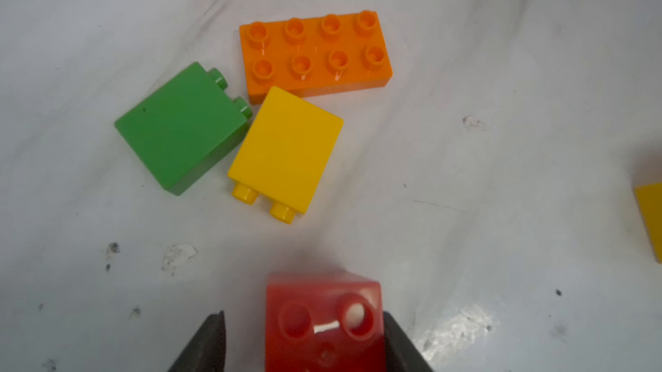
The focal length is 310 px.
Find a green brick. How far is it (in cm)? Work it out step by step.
Location: (182, 129)
Edges: (142, 162), (227, 95)
Size in the image = √((227 - 142)² + (162 - 95)²) = 108 px
Real size ≈ 3.8 cm
Distance from the camera = focal length · real size / size in the image = 310 · 3.8 / 108 = 10.9 cm
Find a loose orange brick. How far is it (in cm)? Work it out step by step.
Location: (317, 52)
Edges: (311, 17), (321, 94)
Size in the image = √((321 - 311)² + (94 - 17)²) = 78 px
Real size ≈ 3.3 cm
Distance from the camera = focal length · real size / size in the image = 310 · 3.3 / 78 = 13.1 cm
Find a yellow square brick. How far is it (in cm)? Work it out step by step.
Location: (286, 149)
Edges: (265, 195), (310, 103)
Size in the image = √((310 - 265)² + (195 - 103)²) = 102 px
Real size ≈ 3.8 cm
Distance from the camera = focal length · real size / size in the image = 310 · 3.8 / 102 = 11.5 cm
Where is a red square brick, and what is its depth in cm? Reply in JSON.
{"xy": [324, 355], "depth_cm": 7.9}
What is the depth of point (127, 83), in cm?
13.2
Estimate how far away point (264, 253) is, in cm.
11.9
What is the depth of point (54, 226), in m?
0.116
